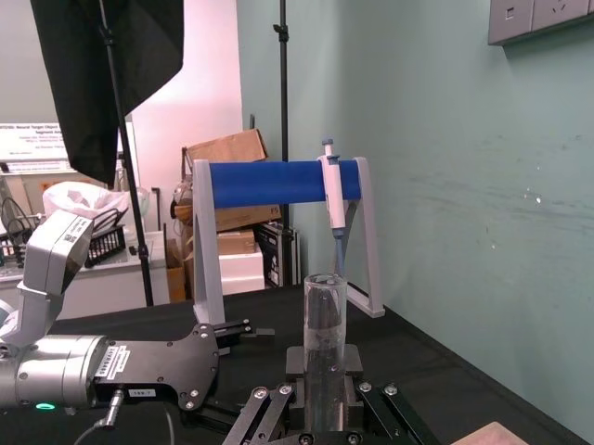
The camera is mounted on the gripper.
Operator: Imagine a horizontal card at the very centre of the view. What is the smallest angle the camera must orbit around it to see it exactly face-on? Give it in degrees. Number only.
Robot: 76
